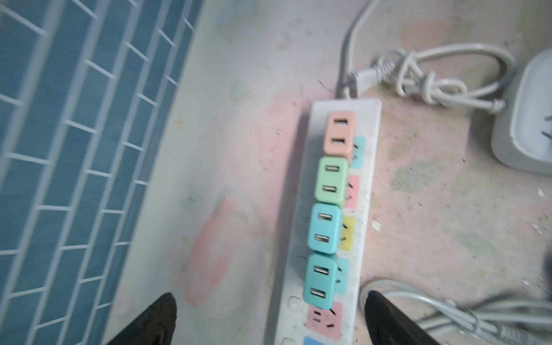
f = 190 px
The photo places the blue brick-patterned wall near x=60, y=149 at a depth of 0.283 m.
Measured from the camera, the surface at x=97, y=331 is 0.366 m away.
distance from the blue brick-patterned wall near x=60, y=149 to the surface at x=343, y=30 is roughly 0.440 m
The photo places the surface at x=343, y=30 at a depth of 0.275 m.
